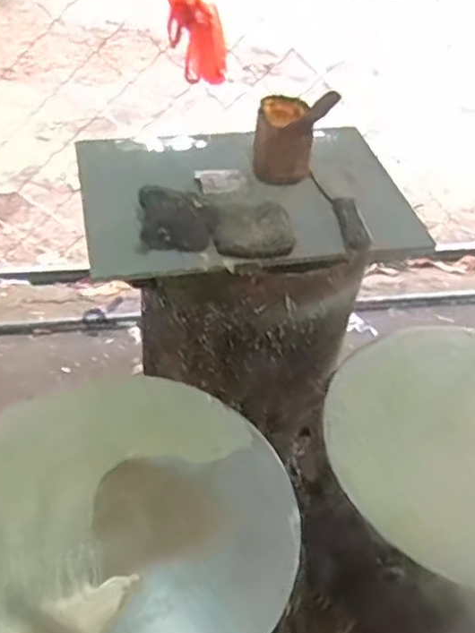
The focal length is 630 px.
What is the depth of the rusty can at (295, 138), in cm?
96.3
